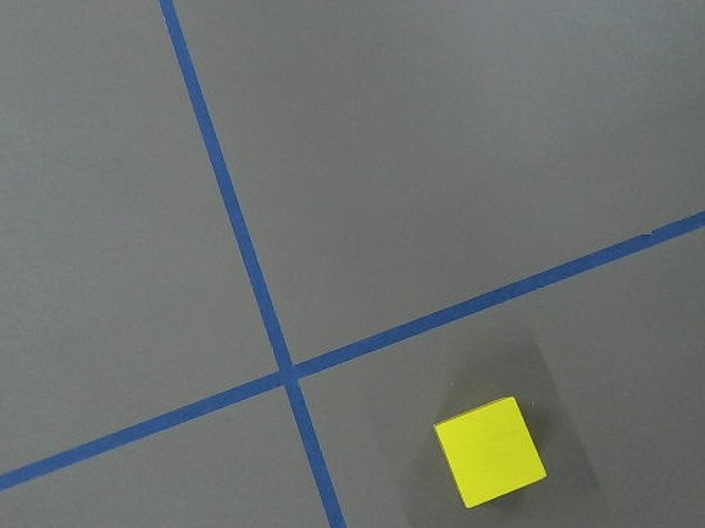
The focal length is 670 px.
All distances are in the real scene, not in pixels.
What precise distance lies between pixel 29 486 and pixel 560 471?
361 mm

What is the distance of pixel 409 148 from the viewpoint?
19.40 inches

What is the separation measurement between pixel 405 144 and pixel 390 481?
23.8cm

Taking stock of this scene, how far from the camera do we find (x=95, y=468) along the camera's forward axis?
467 millimetres

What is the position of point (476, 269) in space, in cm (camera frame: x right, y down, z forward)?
(8.8, 0.4, 47.1)

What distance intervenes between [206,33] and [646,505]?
466mm

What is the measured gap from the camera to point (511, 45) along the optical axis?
0.50 meters

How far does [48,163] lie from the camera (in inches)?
20.30

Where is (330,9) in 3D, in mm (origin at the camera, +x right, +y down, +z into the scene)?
(-18, -201, 520)

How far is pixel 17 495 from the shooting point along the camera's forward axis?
0.47m

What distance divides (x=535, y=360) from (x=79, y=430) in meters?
0.32

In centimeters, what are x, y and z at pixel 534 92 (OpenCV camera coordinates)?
(13.6, -12.8, 49.3)

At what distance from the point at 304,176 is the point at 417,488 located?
0.23m

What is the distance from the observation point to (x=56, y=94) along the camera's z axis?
0.53 metres

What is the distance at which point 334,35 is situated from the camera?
0.52 metres

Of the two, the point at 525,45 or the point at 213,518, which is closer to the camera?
the point at 213,518

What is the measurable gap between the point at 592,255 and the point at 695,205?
82 mm

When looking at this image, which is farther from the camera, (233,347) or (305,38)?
(305,38)

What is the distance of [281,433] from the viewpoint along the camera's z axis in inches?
18.15

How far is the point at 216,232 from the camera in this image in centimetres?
49.3

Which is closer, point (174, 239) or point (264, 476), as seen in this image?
point (264, 476)
